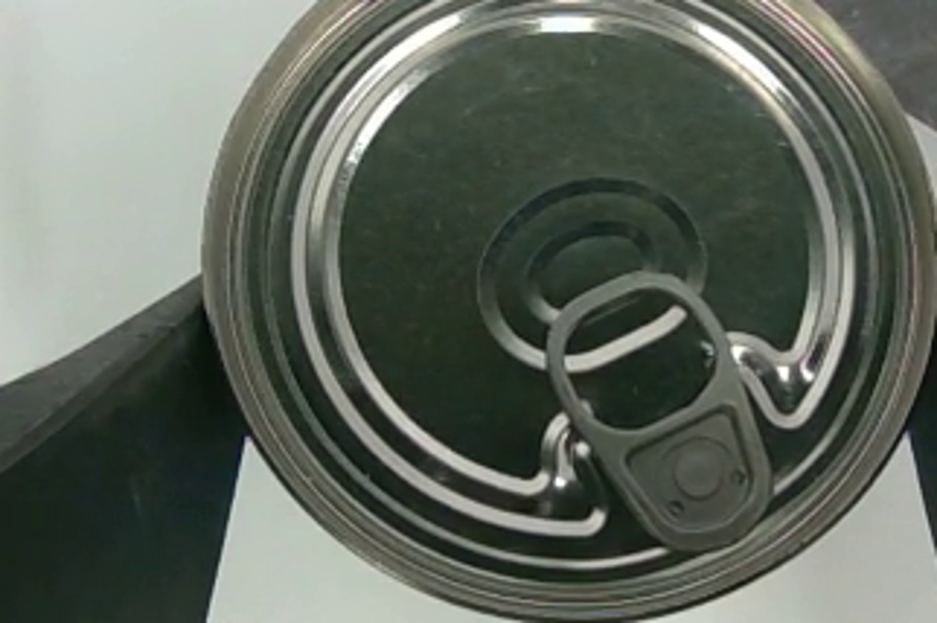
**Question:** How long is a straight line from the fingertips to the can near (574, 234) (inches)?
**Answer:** 1.2

